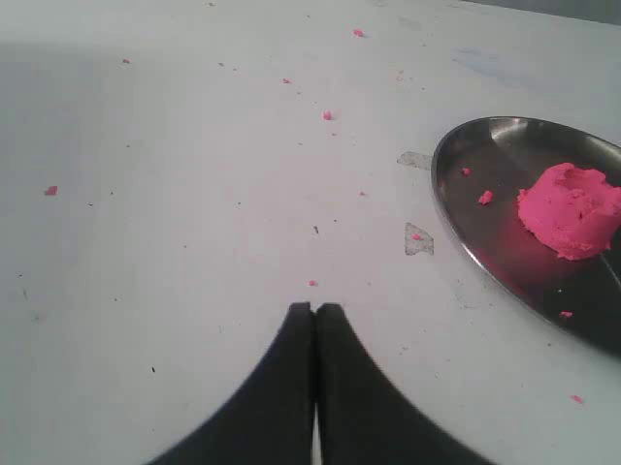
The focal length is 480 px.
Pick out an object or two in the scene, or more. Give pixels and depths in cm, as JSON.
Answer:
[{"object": "dough", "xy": [570, 209], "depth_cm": 33.0}, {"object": "plate", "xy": [466, 243], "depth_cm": 32.5}]

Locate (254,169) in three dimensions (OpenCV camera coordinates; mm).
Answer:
(-40, -31, 350)

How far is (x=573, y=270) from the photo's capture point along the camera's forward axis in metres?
0.340

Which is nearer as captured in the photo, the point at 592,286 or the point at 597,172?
the point at 592,286

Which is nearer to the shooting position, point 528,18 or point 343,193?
point 343,193

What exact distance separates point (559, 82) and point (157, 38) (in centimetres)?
45.8

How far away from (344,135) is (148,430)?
0.883 ft

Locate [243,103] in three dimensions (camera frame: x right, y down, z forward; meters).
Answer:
(-0.057, -0.092, 0.409)

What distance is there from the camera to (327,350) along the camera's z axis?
91 mm

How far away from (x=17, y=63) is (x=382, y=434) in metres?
0.430

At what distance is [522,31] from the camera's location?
677mm

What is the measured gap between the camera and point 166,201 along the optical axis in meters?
0.310

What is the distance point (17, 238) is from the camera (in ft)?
0.884

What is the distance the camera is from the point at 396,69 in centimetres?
51.6

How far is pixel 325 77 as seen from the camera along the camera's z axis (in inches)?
18.55

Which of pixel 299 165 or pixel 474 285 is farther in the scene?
pixel 299 165

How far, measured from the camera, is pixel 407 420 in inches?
2.73

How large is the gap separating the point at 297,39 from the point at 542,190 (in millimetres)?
303
